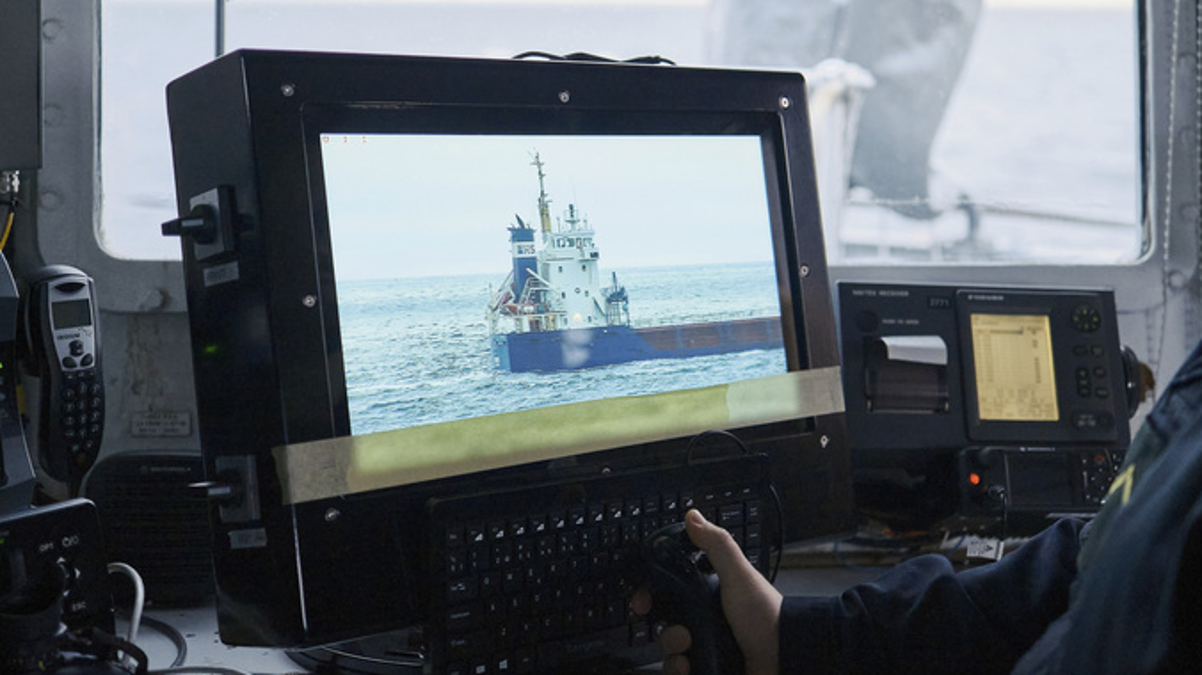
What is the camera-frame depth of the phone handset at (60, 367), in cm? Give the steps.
Edges: (57, 265), (75, 494)
Real span across the view ≈ 19.1 cm
Apparent span = sqrt((75 - 57)^2 + (494 - 265)^2) = 230 px
Focal length ≈ 1770 px
Depth = focal length * real span / apparent span = 1770 * 19.1 / 230 = 147.0 cm
